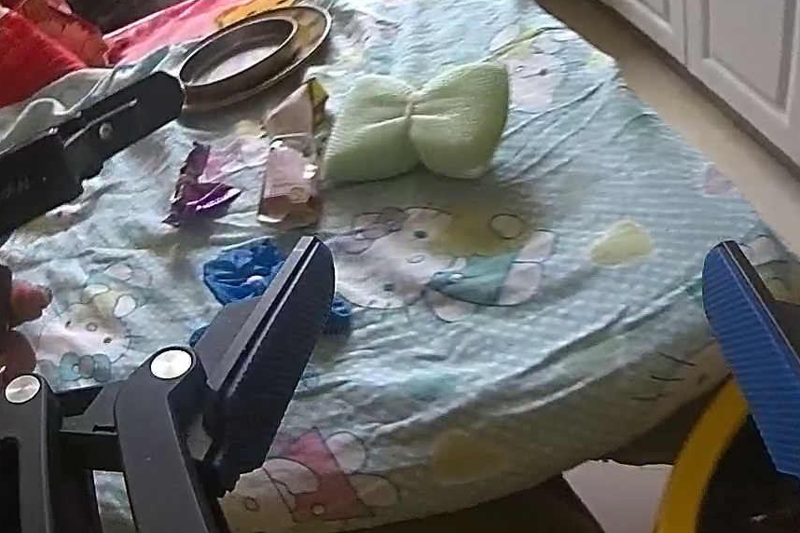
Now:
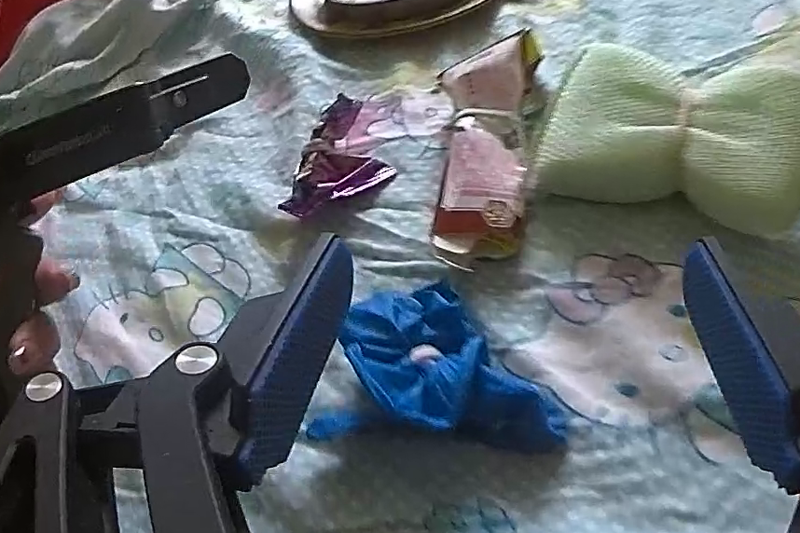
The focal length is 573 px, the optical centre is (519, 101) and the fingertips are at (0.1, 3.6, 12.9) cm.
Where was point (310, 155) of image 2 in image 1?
[180, 186]
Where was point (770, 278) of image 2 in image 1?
[485, 204]
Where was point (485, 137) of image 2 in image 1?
[288, 151]
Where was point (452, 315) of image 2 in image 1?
[270, 254]
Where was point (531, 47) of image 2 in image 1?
[318, 88]
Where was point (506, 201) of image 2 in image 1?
[303, 187]
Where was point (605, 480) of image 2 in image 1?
[376, 342]
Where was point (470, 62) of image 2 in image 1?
[277, 106]
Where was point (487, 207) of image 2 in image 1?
[291, 192]
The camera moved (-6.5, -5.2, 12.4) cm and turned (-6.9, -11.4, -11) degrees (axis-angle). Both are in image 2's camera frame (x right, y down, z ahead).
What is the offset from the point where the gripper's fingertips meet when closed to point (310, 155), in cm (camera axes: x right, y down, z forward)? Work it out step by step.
In image 1: (180, 186)
Lens distortion: large, but it has little effect on this depth
Without the rotation = (180, 186) rotated by (6.9, 11.4, 11) degrees = (317, 63)
Parallax in y = 63 − 155 = -92 px
Pixels from centre = 63 − 101 = -38 px
Depth = (focal length × move down − pixels from centre × move ahead) ÷ parallax = (573 × (-5.2) − (-38) × 12.4) ÷ (-92) = (-2979.6 − (-471.2)) ÷ (-92) = -2508.4 ÷ (-92) = 27.3 cm
Right of the camera ≈ -10.5 cm
Down from the camera ≈ 2.7 cm
From the fingertips = (right, down, depth) − fingertips = (-10.5, 2.7, 27.3) − (0.1, 3.6, 12.9) = (-10.6, -0.9, 14.4) cm
Would closing now pinch that exact spot? no
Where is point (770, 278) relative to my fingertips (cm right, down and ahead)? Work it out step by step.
In image 1: (485, 204)
Lens distortion: too large to triangulate
Depth by eye ≈ 21.5 cm
Right of the camera ≈ 10.5 cm
Down from the camera ≈ 7.4 cm
From the fingertips = (right, down, depth) − fingertips = (10.5, 7.4, 21.5) − (0.1, 3.6, 12.9) = (10.4, 3.8, 8.6) cm
Would closing now pinch that exact spot? no
